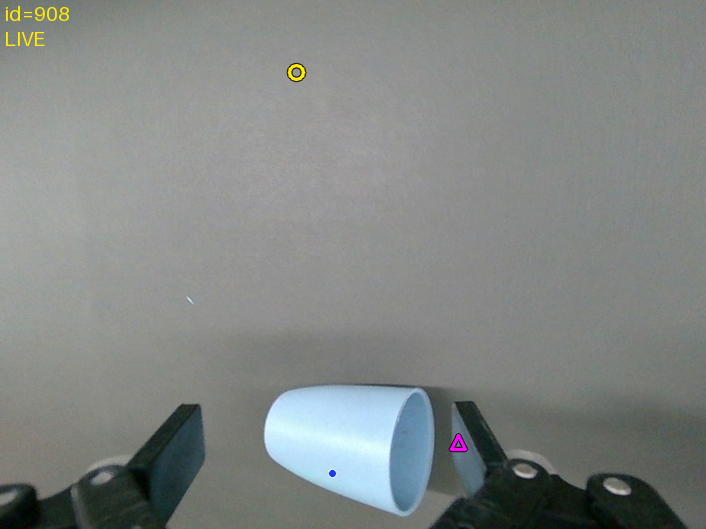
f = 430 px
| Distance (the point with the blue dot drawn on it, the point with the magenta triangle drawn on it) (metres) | 0.149 |
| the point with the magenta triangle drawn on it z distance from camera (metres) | 0.144 |
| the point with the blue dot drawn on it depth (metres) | 0.267 |
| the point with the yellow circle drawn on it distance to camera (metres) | 0.334 |
